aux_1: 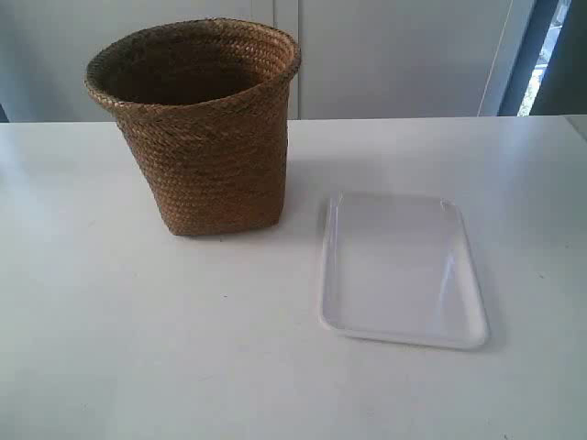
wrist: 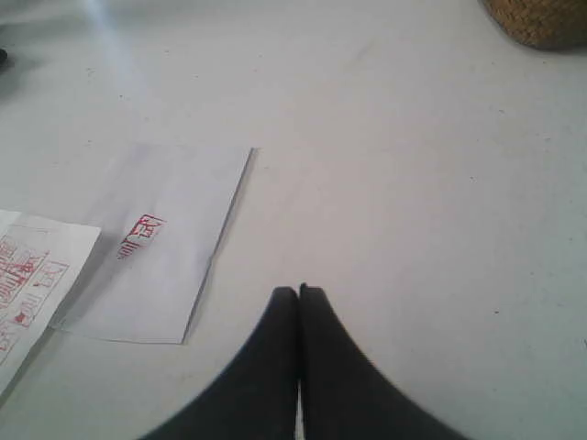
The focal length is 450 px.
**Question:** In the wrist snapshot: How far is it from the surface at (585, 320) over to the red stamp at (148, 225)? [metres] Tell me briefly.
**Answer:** Around 0.25 m, point to point.

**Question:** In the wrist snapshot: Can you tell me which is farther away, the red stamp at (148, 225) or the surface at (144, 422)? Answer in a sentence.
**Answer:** My answer is the red stamp at (148, 225).

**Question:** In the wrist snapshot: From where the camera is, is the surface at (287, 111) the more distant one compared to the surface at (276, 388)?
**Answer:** yes

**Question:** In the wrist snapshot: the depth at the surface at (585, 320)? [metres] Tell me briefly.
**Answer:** Estimated at 0.22 m.

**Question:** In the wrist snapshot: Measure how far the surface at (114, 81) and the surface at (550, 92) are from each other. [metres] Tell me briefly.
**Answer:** Close to 0.37 m.

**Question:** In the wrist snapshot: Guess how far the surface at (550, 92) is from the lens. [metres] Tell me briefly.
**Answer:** Somewhere near 0.34 m.

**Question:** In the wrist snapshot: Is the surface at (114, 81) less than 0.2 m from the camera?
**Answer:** no

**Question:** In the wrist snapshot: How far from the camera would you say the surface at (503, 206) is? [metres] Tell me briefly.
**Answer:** Looks like 0.27 m.

